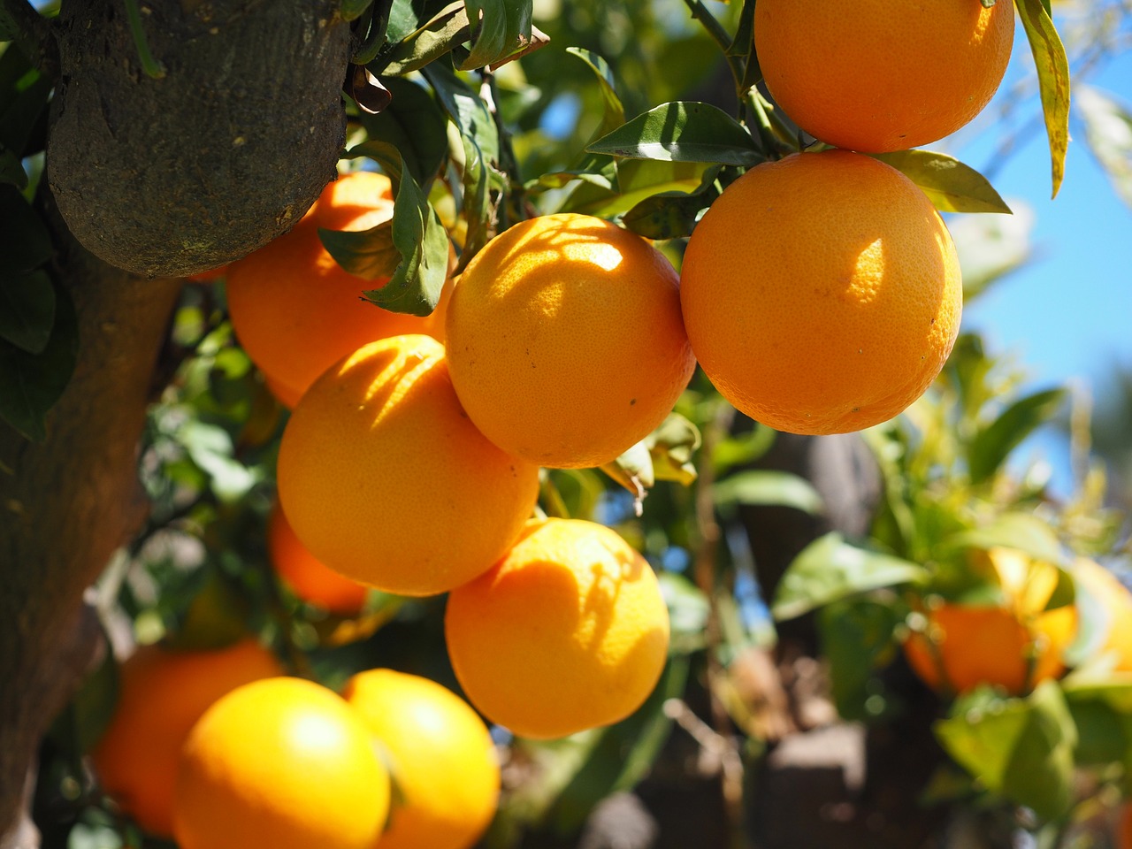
The depth of the green leaf at <682, 137> is 45 cm.
Of the spot at pixel <538, 587> and the citrus fruit at <821, 294>, the one farther from the camera is the spot at pixel <538, 587>.
The image puts the spot at pixel <306, 355> at a depth of 53 cm.
